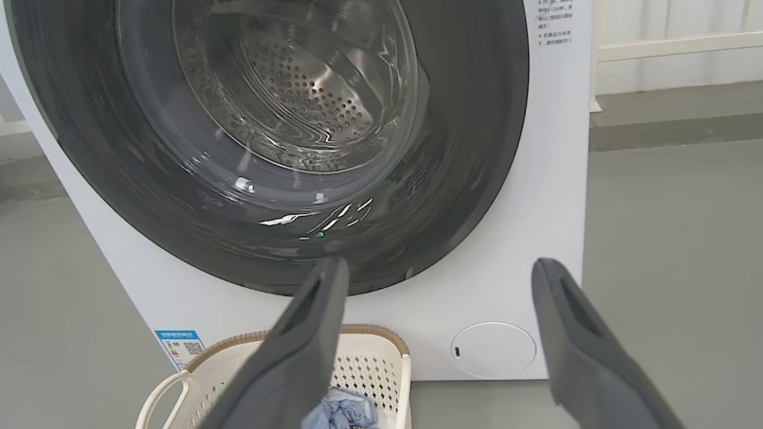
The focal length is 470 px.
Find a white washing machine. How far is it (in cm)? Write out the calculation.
Location: (287, 27)
Edge pixels: (26, 117), (587, 117)
Size in the image = 587 - 26 = 561 px
True size ≈ 56.8 cm
Depth = focal length * true size / size in the image = 470 * 56.8 / 561 = 47.6 cm
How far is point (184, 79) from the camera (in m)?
0.477
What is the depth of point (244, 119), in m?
0.502
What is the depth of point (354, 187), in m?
0.499
